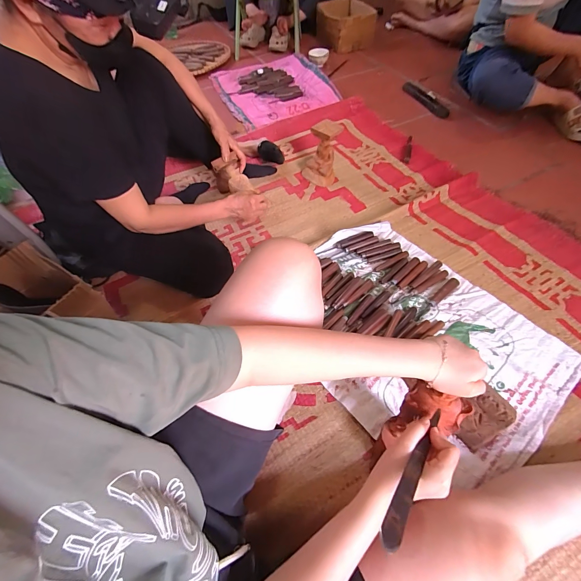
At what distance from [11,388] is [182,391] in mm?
114

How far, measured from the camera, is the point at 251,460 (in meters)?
0.393

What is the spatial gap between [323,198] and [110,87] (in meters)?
0.643

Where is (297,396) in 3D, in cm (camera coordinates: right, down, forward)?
(1.6, 23.4, 66.2)

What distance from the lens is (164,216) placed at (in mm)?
757

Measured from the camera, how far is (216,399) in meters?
0.375

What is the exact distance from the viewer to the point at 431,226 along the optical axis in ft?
3.038

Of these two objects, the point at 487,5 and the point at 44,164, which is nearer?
the point at 44,164

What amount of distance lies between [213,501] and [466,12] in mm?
2337

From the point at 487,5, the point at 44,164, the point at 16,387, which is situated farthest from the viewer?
the point at 487,5

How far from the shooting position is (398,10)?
1825mm

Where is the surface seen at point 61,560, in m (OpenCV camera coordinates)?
(-0.157, 0.185, 0.206)

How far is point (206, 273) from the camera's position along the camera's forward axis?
2.667 ft

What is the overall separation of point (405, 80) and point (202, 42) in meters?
1.236

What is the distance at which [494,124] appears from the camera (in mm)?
1195

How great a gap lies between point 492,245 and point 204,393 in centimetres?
90.8

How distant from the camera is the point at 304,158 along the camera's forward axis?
1.145m

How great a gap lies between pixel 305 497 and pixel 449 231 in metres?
0.801

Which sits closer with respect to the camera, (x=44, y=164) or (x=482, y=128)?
(x=44, y=164)

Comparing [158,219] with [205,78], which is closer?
[158,219]

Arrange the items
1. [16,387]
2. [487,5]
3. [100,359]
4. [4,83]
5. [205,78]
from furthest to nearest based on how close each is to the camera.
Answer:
[205,78] → [487,5] → [4,83] → [100,359] → [16,387]

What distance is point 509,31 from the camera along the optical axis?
1083mm

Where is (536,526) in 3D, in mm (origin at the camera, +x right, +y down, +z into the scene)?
(351, 336, 427)
